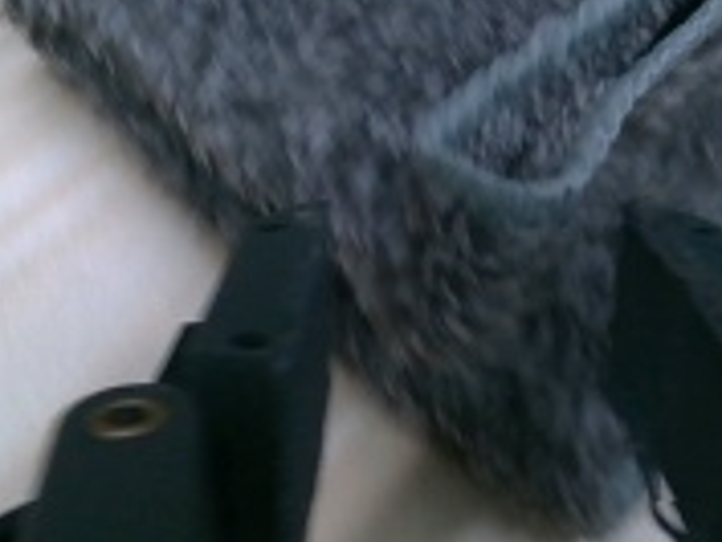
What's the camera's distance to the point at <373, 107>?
136mm, roughly.

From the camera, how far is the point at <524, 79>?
143mm from the camera.

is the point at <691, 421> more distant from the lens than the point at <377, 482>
no

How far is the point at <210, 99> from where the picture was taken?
I'd estimate 134mm.

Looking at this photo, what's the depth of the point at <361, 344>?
It's roughly 138mm from the lens.

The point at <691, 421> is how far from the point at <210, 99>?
roughly 84mm

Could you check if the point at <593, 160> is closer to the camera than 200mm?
yes

